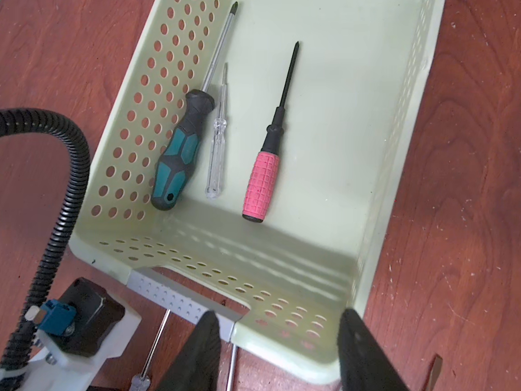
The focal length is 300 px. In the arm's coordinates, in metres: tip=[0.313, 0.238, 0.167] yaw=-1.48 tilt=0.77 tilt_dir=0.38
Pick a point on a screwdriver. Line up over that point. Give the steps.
Screwdriver: pixel (264, 173)
Where the gripper would land: (337, 280)
Error right in the image: about -0.056 m
Error up in the image: about 0.078 m
Image right, in the arm's axes = (cos(yaw), sin(yaw)) = (cos(-1.48), sin(-1.48)) = (0.091, -0.996)
Image up, in the arm's axes = (-sin(yaw), cos(yaw)) = (0.996, 0.091)
Move = error right * image right + error up * image up = -0.056 * (0.091, -0.996) + 0.078 * (0.996, 0.091) = (0.073, 0.063) m
New position = tip + move = (0.313, 0.238) + (0.073, 0.063) = (0.386, 0.301) m
Length of the move = sqrt(0.073^2 + 0.063^2) = 0.096 m
Lined up to begin with (within 0.02 m)? 0.096 >= 0.02, so no
